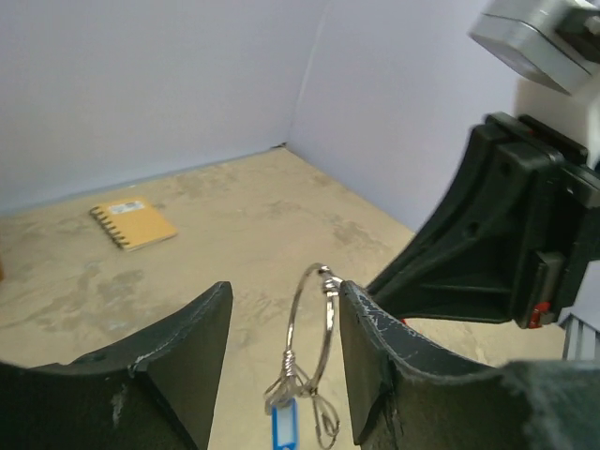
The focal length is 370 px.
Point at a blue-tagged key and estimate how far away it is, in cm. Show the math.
Position in the image: (283, 427)
Edges: (272, 425), (297, 424)
Apparent span = √((297 - 272)² + (425 - 424)²) = 25 px
Actual span ≈ 2.0 cm
Distance from the camera = focal length × actual span / apparent span = 370 × 2.0 / 25 = 29.6 cm
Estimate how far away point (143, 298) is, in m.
0.450
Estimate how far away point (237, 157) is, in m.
0.811
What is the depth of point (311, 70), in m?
0.860
